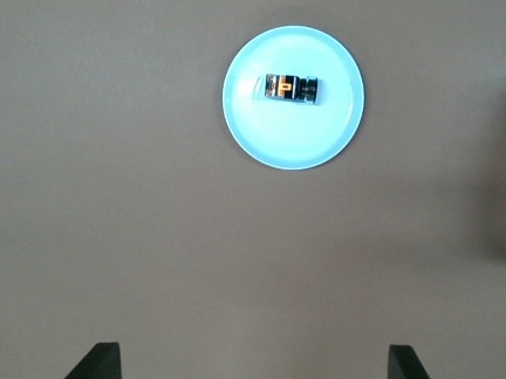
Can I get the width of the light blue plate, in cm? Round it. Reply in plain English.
Edge to edge, the light blue plate spans 19 centimetres.

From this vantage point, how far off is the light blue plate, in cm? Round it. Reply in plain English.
From where the picture was taken, the light blue plate is about 61 centimetres away.

